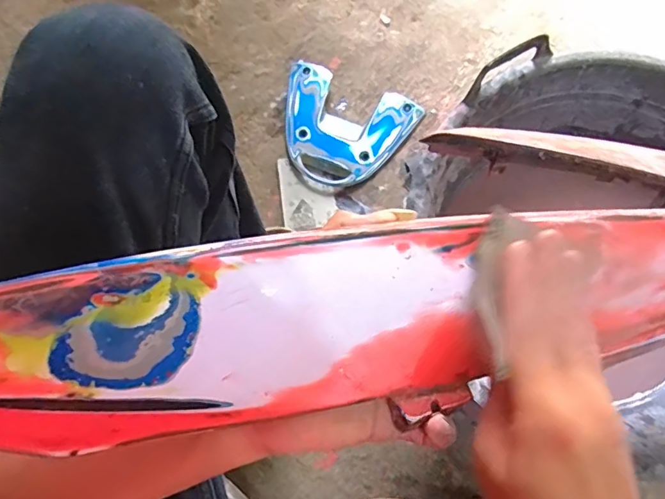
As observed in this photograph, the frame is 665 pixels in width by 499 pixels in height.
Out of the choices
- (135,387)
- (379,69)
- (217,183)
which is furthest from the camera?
(379,69)

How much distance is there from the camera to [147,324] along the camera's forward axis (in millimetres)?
219

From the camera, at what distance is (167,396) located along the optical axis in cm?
21.9

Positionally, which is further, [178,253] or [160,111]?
[160,111]

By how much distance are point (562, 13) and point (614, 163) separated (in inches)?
24.38

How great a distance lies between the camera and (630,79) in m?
0.599

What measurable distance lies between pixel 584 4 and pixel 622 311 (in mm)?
784

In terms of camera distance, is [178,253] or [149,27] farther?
[149,27]

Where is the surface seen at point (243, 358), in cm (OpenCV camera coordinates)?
(-4.1, 5.0, 22.8)

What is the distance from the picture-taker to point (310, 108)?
0.754 meters

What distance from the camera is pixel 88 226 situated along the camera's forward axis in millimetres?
277

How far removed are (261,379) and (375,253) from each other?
0.081m

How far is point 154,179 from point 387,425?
0.617ft

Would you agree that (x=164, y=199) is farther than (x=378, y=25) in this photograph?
No

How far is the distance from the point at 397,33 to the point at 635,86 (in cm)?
37.6

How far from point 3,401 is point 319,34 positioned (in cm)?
75.2

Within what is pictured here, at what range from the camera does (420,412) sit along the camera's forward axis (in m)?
0.251

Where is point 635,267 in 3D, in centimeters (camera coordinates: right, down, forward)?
(18.7, 1.1, 30.7)

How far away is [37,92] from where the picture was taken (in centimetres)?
26.4

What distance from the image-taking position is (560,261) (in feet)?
0.891

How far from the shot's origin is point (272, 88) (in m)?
0.782

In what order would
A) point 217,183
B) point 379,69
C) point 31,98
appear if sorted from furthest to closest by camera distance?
point 379,69, point 217,183, point 31,98

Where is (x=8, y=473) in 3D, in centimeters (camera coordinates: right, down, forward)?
(-17.7, 12.2, 27.1)
